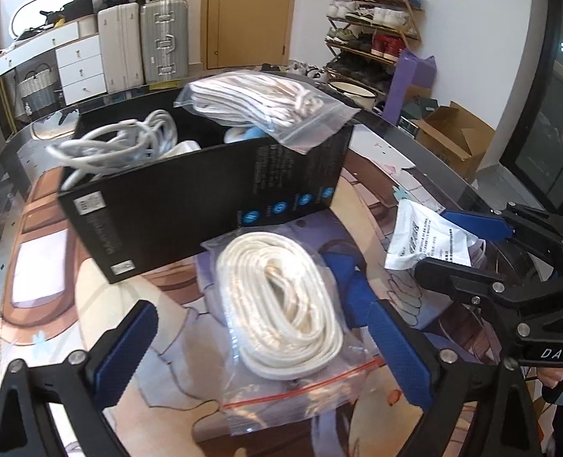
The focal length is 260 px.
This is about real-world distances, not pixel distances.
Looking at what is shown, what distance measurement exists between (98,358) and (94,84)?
209.1 cm

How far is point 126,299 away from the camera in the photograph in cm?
13.1

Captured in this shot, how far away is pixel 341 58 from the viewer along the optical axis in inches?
63.13

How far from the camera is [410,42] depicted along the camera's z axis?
1128mm

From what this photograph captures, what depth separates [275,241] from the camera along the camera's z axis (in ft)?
0.49

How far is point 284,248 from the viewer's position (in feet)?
0.48

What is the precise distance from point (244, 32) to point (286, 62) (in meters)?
0.60

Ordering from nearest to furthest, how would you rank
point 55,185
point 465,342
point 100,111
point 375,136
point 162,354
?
point 162,354
point 465,342
point 100,111
point 55,185
point 375,136

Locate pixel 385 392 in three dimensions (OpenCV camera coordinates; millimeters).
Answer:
(59, 91, 113)

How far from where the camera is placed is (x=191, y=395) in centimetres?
10.2

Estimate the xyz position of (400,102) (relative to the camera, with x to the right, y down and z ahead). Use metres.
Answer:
(0.691, -0.714, 1.233)

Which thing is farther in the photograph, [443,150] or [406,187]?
[443,150]

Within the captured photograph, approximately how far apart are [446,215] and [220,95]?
183 millimetres

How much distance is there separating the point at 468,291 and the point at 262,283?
4.20 inches

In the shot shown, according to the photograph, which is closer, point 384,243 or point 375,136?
point 384,243

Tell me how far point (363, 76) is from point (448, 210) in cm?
166.0

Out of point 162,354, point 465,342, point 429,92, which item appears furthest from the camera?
point 429,92

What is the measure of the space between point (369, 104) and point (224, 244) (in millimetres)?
1140

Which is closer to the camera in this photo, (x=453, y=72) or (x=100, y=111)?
(x=100, y=111)

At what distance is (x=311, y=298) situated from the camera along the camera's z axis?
13.0cm

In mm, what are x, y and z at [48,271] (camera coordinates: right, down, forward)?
(-169, 32, 128)

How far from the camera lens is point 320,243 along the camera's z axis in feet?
0.60

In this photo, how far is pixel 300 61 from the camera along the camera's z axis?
7.316 ft
